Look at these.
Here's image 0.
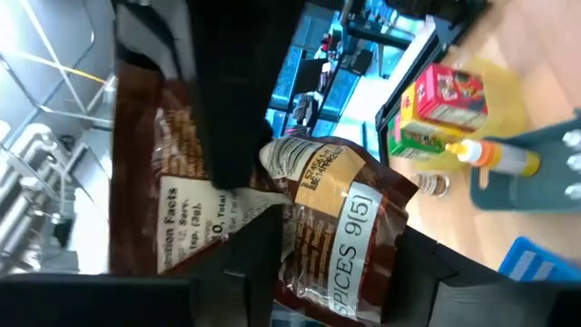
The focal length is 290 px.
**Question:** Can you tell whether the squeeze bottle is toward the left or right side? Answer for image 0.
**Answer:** right

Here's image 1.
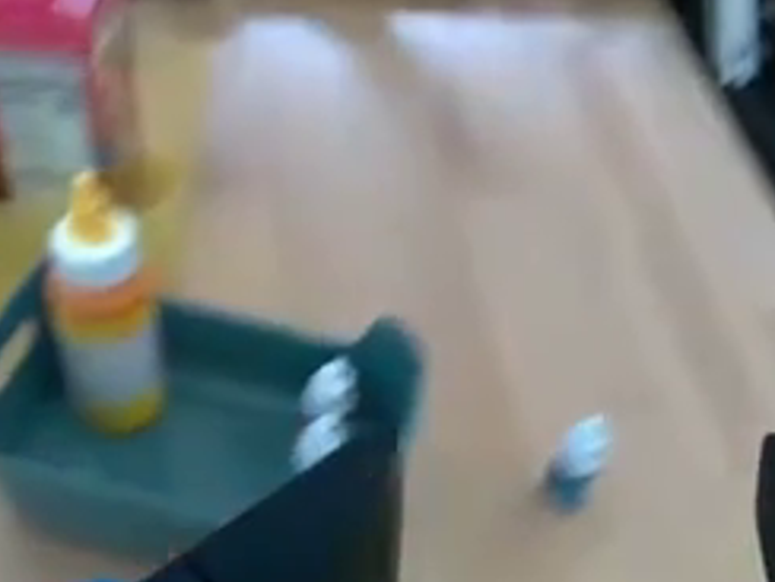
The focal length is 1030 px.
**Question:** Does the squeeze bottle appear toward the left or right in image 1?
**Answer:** left

